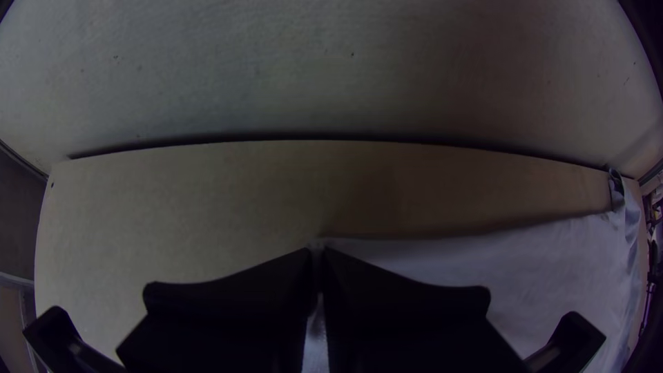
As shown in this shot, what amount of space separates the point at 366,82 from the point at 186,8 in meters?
0.10

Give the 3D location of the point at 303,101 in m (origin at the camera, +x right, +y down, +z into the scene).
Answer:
(-0.008, -0.054, 0.140)

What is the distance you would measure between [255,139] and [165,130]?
7.6 centimetres

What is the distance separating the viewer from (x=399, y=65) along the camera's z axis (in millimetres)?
110

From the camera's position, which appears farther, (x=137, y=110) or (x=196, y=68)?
(x=137, y=110)

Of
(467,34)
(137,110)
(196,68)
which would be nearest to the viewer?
(467,34)

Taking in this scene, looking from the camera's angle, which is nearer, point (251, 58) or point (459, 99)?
point (251, 58)

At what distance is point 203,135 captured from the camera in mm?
169

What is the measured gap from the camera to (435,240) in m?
0.12

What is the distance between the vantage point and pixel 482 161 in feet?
0.48

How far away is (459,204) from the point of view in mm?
135

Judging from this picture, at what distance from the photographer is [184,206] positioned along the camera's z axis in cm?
13.5

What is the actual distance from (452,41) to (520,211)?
0.439ft

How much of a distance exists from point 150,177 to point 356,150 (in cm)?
14.5

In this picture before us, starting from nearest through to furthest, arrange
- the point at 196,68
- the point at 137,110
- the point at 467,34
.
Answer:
1. the point at 467,34
2. the point at 196,68
3. the point at 137,110

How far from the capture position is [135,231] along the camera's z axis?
12.8 centimetres

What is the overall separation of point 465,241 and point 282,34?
5.95 inches

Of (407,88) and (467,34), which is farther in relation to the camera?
(407,88)

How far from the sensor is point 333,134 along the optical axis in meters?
0.17

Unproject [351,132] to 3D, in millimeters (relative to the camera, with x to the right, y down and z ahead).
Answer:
(25, -41, 168)

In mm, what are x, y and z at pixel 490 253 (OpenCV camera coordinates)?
(110, 41, 118)

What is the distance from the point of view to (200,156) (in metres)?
0.15

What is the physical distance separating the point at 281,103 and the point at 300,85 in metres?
0.02
